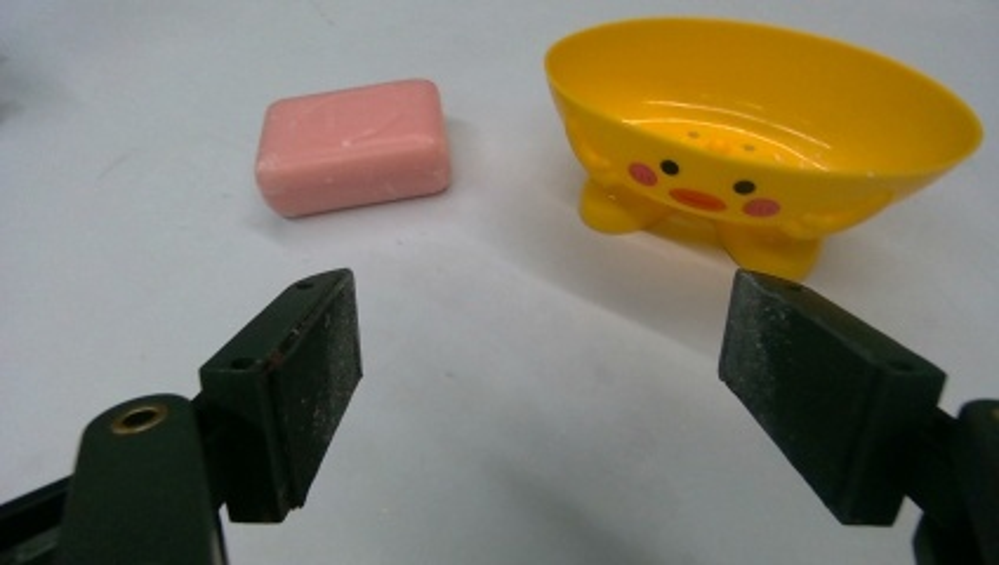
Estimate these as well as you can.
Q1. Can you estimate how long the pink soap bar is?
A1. About 7.5 cm.

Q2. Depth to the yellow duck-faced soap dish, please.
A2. Estimated at 18.9 cm.

